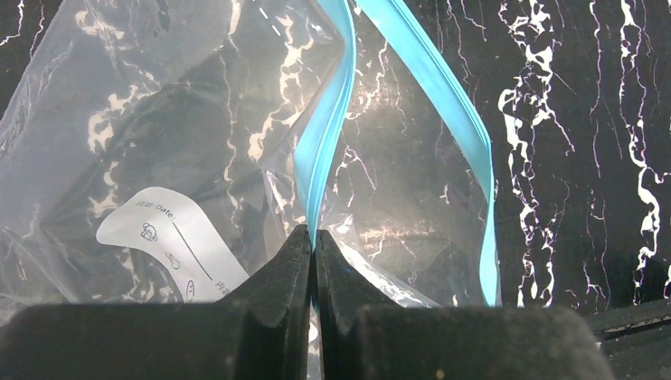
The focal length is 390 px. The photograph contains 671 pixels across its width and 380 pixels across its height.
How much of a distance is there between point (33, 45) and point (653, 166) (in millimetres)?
530

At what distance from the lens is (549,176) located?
0.356 metres

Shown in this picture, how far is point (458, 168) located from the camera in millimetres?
332

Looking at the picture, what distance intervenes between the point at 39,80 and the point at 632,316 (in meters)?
0.547

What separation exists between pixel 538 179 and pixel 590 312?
0.142m

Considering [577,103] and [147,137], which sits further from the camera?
[577,103]

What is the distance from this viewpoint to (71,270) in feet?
0.849

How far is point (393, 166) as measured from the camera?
1.038ft

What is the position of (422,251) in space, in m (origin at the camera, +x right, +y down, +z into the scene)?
(0.072, 0.051, 0.328)

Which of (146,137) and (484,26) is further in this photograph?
(484,26)

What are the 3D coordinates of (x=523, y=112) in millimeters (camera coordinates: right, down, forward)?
(163, -67, 345)

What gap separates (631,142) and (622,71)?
67mm

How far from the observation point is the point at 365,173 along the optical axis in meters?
0.311

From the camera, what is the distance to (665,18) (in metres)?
0.380

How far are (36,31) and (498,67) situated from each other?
0.346 metres

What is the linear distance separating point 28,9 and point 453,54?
307 mm

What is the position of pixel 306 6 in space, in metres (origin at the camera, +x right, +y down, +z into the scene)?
(-0.022, -0.137, 0.290)

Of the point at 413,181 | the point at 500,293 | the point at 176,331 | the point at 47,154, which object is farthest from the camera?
the point at 500,293

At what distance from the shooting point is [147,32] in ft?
0.860

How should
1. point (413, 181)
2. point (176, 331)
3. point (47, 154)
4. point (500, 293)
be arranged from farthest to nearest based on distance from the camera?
point (500, 293), point (413, 181), point (47, 154), point (176, 331)

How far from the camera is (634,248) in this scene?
38.8cm

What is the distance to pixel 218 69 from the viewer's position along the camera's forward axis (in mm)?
276

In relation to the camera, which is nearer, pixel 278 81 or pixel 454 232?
pixel 278 81
